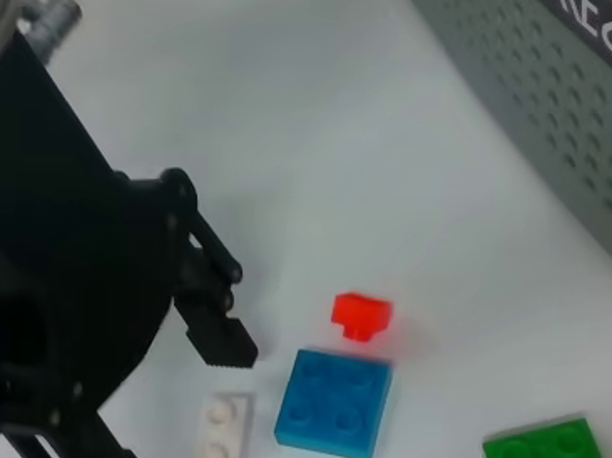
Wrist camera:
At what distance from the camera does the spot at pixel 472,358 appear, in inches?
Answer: 13.1
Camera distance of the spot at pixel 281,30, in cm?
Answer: 42.8
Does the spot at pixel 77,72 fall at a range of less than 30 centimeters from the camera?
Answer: No.
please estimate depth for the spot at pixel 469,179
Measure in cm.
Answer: 36.9
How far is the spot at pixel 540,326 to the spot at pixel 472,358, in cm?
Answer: 2.4
